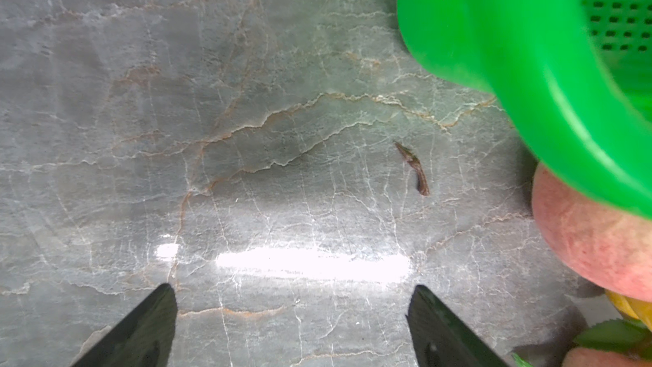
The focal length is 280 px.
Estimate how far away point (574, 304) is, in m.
0.180
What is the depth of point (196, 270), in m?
0.140
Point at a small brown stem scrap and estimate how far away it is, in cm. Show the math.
Position in the image: (418, 170)
Endpoints: (403, 145), (428, 195)
Apparent size = √((428 − 403)² + (195 − 145)²) = 56 px
Actual size ≈ 2.9 cm
Distance from the camera = focal length × actual size ÷ apparent size = 280 × 2.9 ÷ 56 = 14.5 cm
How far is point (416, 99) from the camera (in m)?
0.142
